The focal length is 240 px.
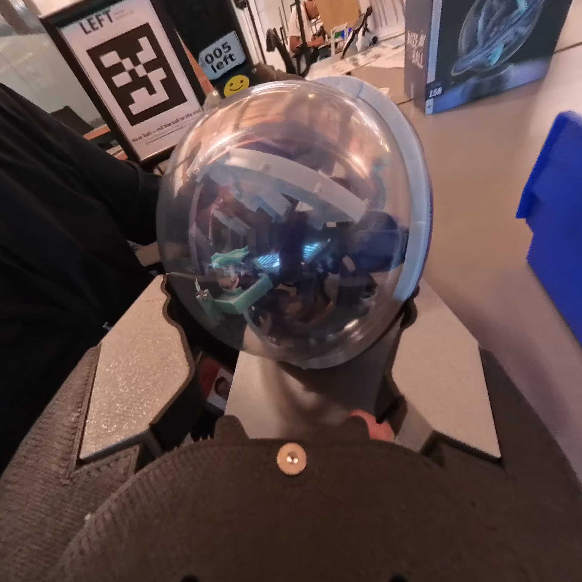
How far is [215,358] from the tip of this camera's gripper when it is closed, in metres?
0.244

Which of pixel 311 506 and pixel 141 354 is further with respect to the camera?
pixel 141 354

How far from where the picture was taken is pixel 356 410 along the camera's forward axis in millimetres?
153

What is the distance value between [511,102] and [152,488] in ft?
1.880

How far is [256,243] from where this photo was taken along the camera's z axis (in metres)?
0.106

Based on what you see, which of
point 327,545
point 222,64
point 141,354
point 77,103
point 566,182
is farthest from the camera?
point 77,103

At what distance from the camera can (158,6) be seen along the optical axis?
530mm

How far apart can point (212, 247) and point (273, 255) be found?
0.029 meters

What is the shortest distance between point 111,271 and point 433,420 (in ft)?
1.223

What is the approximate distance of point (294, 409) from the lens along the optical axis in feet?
0.552

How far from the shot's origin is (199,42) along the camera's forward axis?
0.192m

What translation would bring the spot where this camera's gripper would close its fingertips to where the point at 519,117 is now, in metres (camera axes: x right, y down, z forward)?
(0.309, -0.221, 0.178)

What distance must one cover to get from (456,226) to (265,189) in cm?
21.7

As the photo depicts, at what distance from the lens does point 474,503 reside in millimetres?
44

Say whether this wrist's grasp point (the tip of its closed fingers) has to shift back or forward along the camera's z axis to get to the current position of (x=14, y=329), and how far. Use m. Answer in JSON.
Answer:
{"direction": "forward", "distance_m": 0.077}

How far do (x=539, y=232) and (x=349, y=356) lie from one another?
0.164 meters

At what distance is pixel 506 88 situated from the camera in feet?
1.285

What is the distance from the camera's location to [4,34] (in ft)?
9.711

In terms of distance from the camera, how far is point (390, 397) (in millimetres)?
69

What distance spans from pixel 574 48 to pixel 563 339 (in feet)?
1.985

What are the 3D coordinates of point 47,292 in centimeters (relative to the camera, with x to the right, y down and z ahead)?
(-25.4, 0.1, 25.4)

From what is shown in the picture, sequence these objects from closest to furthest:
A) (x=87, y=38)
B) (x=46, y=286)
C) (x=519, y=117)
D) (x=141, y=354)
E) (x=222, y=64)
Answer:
(x=141, y=354), (x=222, y=64), (x=46, y=286), (x=519, y=117), (x=87, y=38)

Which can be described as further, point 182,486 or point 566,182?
point 566,182

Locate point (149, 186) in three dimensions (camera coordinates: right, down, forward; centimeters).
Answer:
(-23.4, -17.3, 40.3)

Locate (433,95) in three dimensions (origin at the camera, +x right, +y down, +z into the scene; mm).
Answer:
(236, -325, 406)

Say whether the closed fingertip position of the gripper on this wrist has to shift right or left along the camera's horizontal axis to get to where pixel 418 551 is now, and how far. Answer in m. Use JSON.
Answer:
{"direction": "right", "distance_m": 0.021}

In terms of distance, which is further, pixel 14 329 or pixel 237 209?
pixel 14 329
